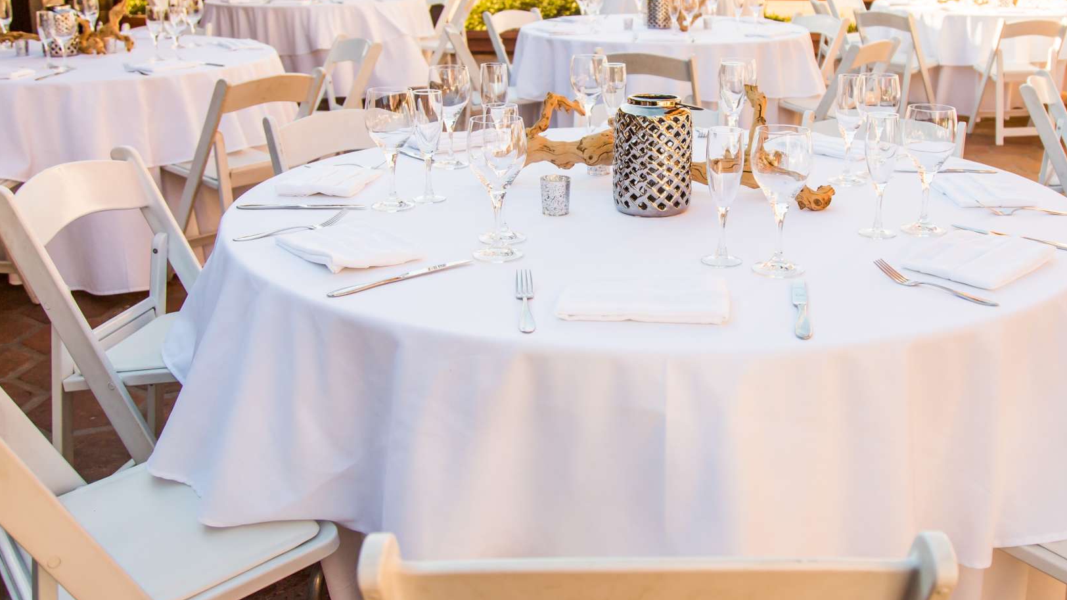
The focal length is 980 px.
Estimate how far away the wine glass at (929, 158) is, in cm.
193.1
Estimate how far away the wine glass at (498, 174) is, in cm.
175.0
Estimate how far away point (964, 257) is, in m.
1.668
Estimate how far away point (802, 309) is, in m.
1.475
